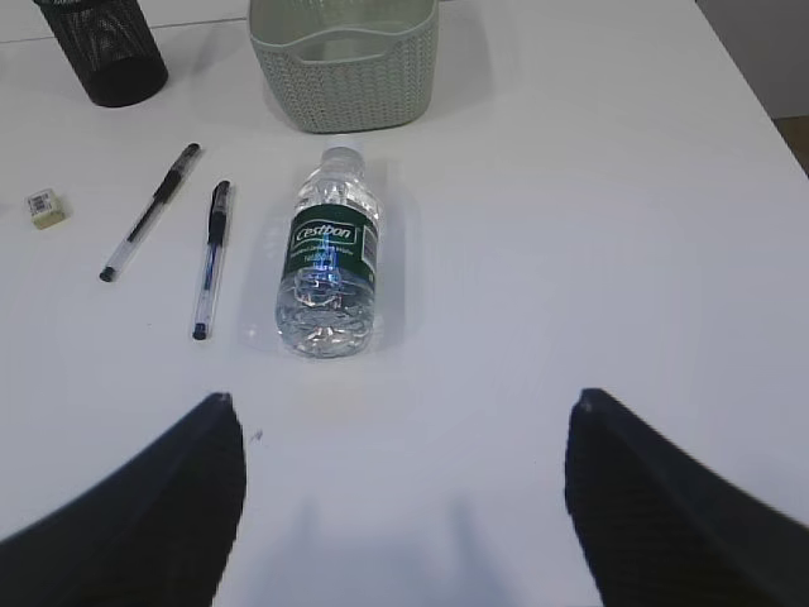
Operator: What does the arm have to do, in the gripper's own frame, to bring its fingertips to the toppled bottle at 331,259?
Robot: You'd move 3.7 centimeters to the left, 6.9 centimeters down and 24.4 centimeters forward.
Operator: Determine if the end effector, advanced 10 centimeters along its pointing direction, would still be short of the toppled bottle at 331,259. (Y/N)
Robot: Y.
